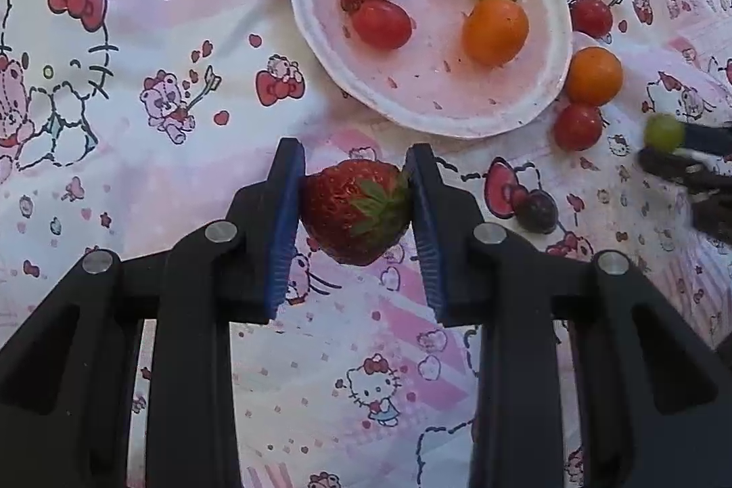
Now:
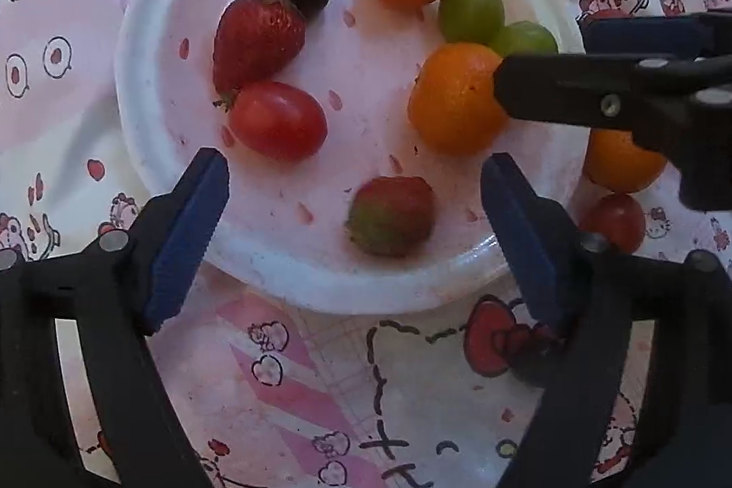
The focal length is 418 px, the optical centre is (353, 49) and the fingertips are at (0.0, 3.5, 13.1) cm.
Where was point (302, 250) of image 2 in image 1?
[393, 97]
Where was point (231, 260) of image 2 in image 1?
[356, 90]
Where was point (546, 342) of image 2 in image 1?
[539, 197]
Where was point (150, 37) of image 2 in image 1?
out of view
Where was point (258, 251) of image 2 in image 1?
[369, 91]
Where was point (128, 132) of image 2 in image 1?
[297, 12]
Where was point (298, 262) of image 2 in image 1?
[391, 102]
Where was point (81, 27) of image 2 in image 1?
out of view
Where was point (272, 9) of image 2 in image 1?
out of view
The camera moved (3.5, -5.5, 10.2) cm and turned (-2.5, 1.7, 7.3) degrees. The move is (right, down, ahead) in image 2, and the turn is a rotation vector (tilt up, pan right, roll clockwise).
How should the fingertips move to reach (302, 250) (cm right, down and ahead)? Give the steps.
In image 1: (393, 97)
Lens distortion: too large to triangulate
Depth ≈ 13.4 cm
Right of the camera ≈ -1.8 cm
Down from the camera ≈ 7.1 cm
Offset = (right, down, depth) - fingertips = (-1.8, 7.1, 13.4) - (0.0, 3.5, 13.1) = (-1.8, 3.6, 0.3) cm
Is that point where the fingertips would close? no
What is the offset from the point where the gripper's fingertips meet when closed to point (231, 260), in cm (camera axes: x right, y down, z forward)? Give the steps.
In image 1: (356, 90)
Lens distortion: too large to triangulate
Depth ≈ 11.5 cm
Right of the camera ≈ -3.8 cm
Down from the camera ≈ 6.6 cm
Offset = (right, down, depth) - fingertips = (-3.8, 6.6, 11.5) - (0.0, 3.5, 13.1) = (-3.8, 3.1, -1.6) cm
Is that point where the fingertips would close? no
